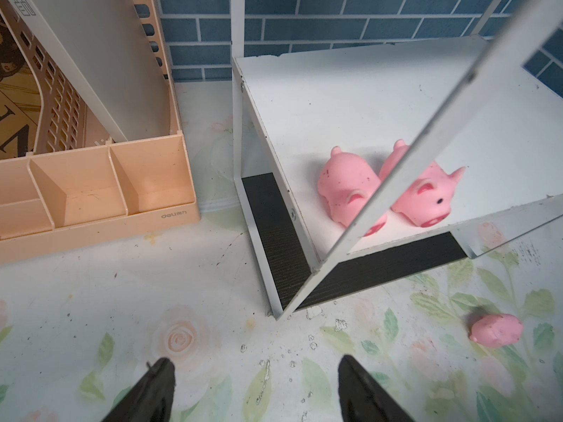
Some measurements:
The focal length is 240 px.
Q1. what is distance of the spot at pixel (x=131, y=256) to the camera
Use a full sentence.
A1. Measured from the camera, the spot at pixel (x=131, y=256) is 11.0 inches away.

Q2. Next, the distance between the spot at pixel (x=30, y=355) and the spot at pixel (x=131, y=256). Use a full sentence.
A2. The spot at pixel (x=30, y=355) and the spot at pixel (x=131, y=256) are 5.2 inches apart.

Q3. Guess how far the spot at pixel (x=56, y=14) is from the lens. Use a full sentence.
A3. In camera coordinates, the spot at pixel (x=56, y=14) has a depth of 7.1 inches.

